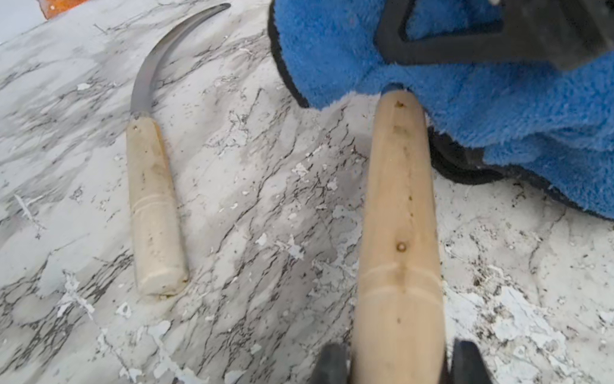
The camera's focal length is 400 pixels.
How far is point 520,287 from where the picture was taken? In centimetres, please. Its depth is about 19 centimetres.
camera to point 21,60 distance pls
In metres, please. It's about 0.42 metres away.
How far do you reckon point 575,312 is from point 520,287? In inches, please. Best guess: 1 inch.
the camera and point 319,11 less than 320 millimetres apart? yes
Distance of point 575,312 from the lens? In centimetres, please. Close to 18 centimetres.
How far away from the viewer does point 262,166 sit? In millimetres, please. 274 millimetres or so.
